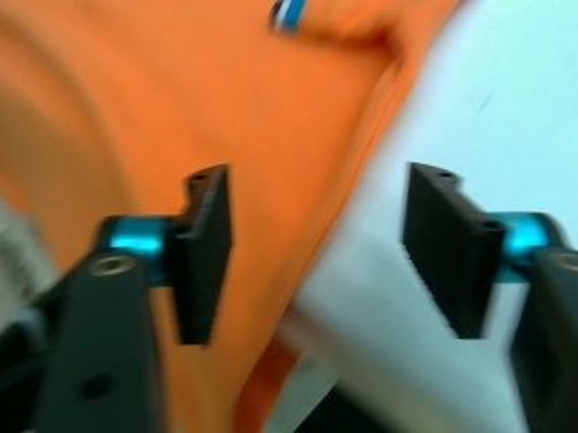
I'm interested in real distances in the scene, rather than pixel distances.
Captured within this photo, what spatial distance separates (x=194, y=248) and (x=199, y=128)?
0.109m

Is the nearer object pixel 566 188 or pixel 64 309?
pixel 64 309

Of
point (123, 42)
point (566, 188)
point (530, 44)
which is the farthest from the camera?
point (123, 42)

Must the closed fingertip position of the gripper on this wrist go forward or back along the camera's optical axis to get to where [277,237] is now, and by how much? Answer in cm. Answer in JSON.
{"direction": "forward", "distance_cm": 2.8}

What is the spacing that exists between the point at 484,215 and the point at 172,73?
162 mm

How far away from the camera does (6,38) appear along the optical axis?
21.6 cm

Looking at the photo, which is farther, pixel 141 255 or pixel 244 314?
pixel 244 314

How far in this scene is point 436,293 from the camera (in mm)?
92

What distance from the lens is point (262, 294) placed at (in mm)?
134

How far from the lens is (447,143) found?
142mm

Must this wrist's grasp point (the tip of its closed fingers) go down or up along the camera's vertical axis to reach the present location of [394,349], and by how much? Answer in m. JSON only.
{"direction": "down", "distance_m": 0.035}

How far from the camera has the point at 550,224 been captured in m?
0.083

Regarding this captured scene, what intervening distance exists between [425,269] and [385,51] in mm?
120

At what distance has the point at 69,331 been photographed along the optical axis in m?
0.057

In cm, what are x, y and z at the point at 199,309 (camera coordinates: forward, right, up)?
(8.3, -1.9, -2.0)

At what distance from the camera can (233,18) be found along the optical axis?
0.671 ft

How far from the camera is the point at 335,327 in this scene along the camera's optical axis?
12.9cm

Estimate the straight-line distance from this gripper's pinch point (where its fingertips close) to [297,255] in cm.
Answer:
2.0

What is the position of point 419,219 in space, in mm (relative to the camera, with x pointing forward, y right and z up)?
(101, 34, -1)

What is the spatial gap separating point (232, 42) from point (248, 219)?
0.099 metres

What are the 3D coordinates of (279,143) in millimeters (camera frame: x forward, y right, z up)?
(165, -4, 31)

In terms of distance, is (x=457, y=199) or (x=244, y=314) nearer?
(x=457, y=199)

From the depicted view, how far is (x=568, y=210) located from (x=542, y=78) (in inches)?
2.33

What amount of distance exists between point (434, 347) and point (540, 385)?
0.167 ft

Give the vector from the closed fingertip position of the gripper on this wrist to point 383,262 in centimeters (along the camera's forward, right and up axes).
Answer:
(1.5, 2.2, -0.9)

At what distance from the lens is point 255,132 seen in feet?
0.557

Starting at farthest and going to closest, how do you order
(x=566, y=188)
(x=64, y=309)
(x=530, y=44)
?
(x=530, y=44)
(x=566, y=188)
(x=64, y=309)
